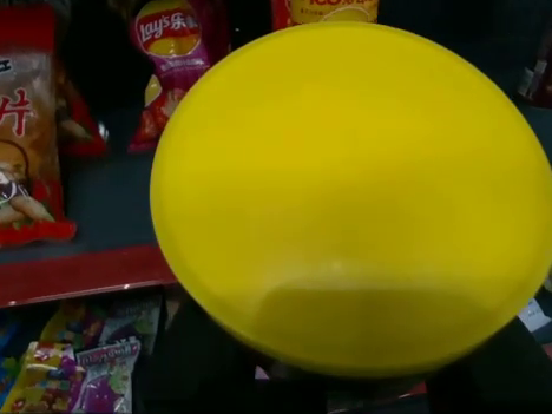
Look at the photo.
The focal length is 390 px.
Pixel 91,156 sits 48.2 centimeters from the camera.
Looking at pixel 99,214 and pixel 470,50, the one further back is pixel 470,50.
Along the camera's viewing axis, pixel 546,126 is 47.1 centimeters out.
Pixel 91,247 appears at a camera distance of 35.7 centimeters.
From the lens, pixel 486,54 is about 60.9 centimeters away.
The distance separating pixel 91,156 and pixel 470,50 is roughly 58.3 centimeters.
